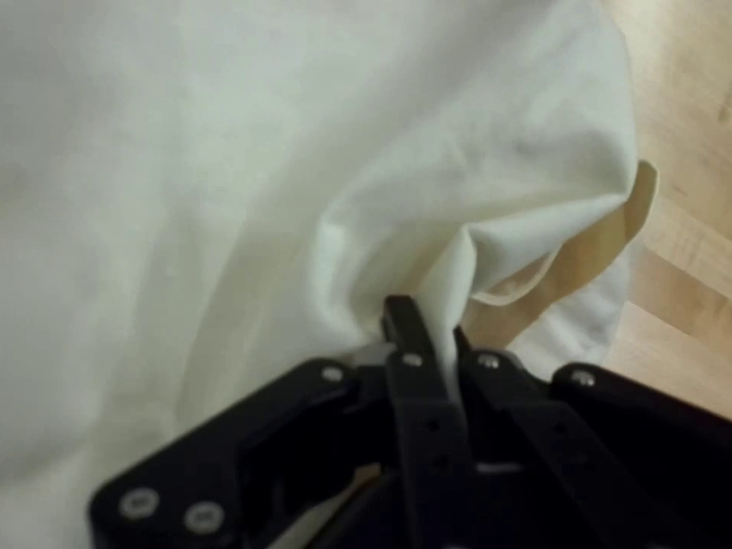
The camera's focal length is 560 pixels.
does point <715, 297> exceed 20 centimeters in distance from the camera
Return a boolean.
True

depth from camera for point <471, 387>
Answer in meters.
0.122 meters

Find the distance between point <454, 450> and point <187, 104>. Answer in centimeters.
15.1 centimeters

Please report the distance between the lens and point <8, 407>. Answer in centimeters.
15.9 centimeters

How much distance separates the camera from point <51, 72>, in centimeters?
17.3 centimeters

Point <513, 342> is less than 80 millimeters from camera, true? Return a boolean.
False

